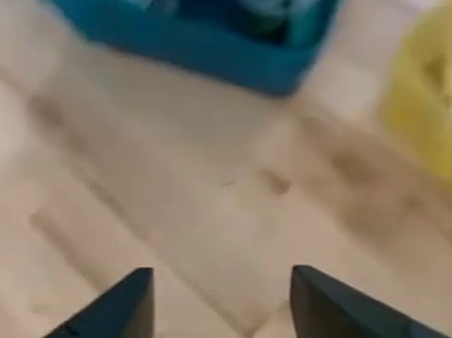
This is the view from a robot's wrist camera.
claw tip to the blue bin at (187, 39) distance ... 183 mm
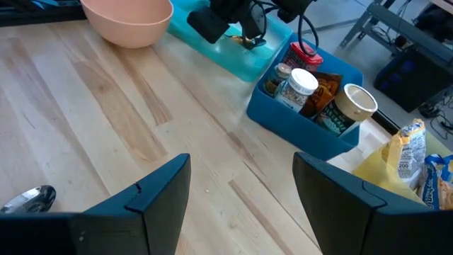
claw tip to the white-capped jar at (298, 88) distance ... 254 mm
